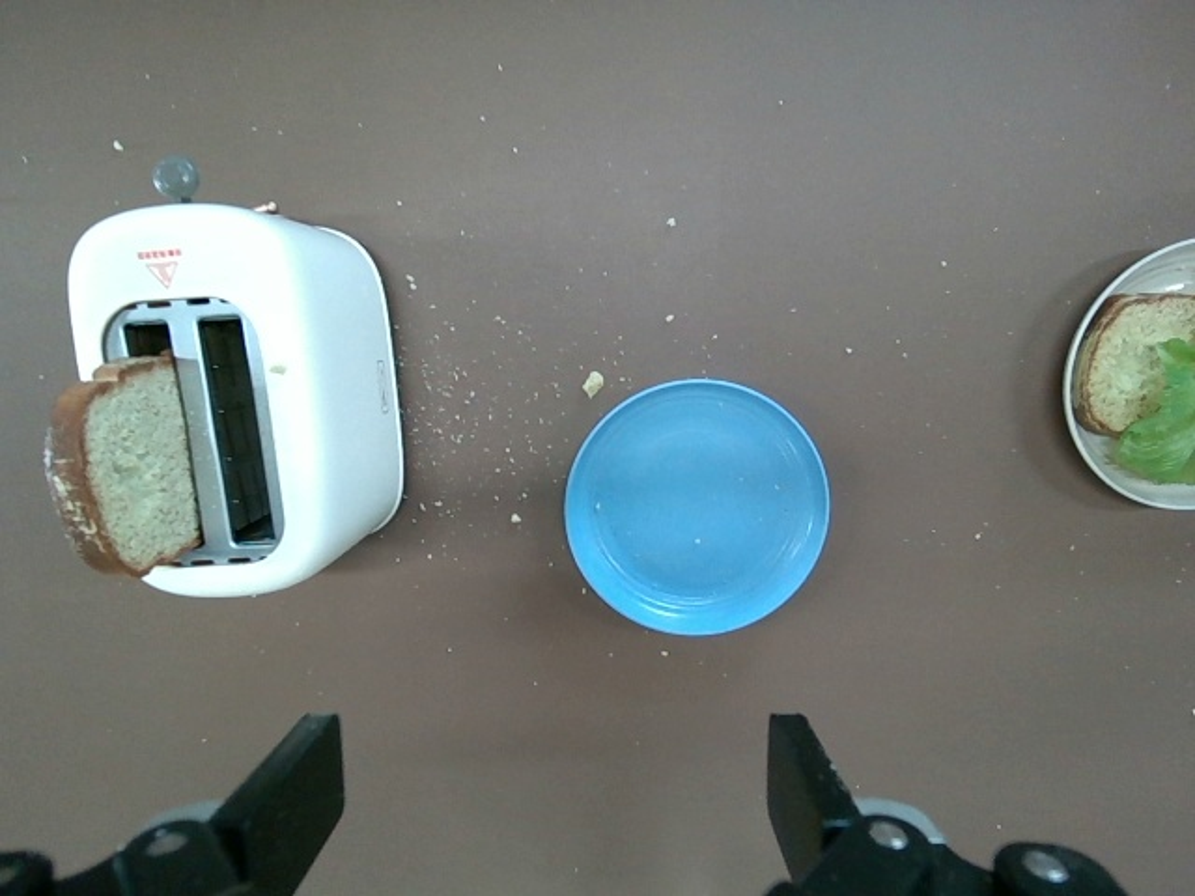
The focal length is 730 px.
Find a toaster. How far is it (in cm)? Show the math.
Position in the image: (267, 303)
Opposite edges: (217, 205), (260, 593)
Size in pixels = √((260 − 217)² + (593 − 205)²) = 390 px
True size ≈ 21.5 cm
Distance from the camera = focal length × true size ÷ size in pixels = 730 × 21.5 ÷ 390 = 40.2 cm
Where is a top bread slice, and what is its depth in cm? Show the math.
Position in the image: (118, 452)
Opposite edges: (103, 366), (133, 573)
Size in pixels = √((133 − 103)² + (573 − 366)²) = 209 px
True size ≈ 10.4 cm
Distance from the camera = focal length × true size ÷ size in pixels = 730 × 10.4 ÷ 209 = 36.3 cm
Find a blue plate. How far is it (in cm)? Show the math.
Position in the image: (699, 490)
Opposite edges: (566, 506), (828, 506)
Size in pixels = 828 − 566 = 262 px
True size ≈ 19.6 cm
Distance from the camera = focal length × true size ÷ size in pixels = 730 × 19.6 ÷ 262 = 54.6 cm
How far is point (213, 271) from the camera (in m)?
0.381
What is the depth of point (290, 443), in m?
0.397
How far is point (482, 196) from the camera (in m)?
0.527
